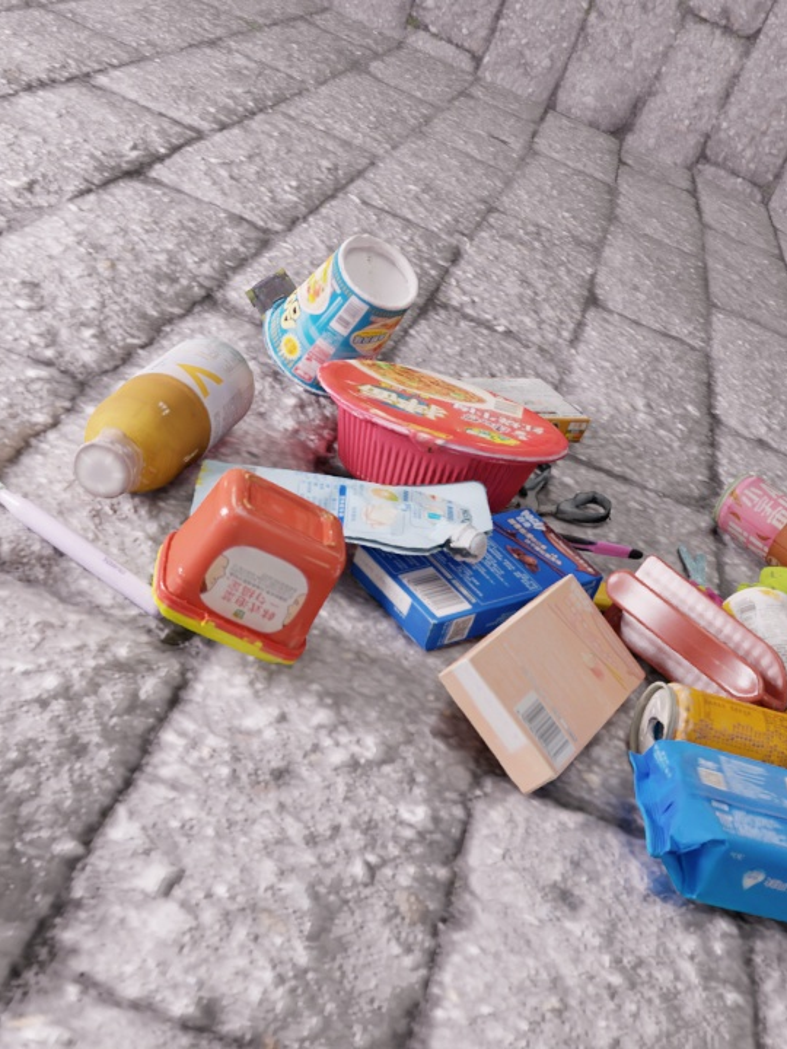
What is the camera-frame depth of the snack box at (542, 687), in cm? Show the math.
Edges: (479, 737), (616, 634)
Actual size across the view ≈ 10.3 cm
Size in the image = √((616 - 479)² + (737 - 634)²) = 171 px
Focal length ≈ 1340 px
Depth = focal length · actual size / size in the image = 1340 · 10.3 / 171 = 80.7 cm
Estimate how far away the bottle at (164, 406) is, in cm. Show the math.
Edges: (79, 483), (243, 355)
Actual size across the view ≈ 13.6 cm
Size in the image = √((243 - 79)² + (483 - 355)²) = 208 px
Depth = focal length · actual size / size in the image = 1340 · 13.6 / 208 = 87.6 cm
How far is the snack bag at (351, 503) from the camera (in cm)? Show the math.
Edges: (194, 491), (494, 524)
Actual size across the view ≈ 19.4 cm
Size in the image = √((494 - 194)² + (524 - 491)²) = 302 px
Depth = focal length · actual size / size in the image = 1340 · 19.4 / 302 = 86.1 cm
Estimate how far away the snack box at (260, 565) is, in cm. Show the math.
Edges: (167, 536), (319, 612)
Actual size across the view ≈ 9.5 cm
Size in the image = √((319 - 167)² + (612 - 536)²) = 170 px
Depth = focal length · actual size / size in the image = 1340 · 9.5 / 170 = 74.9 cm
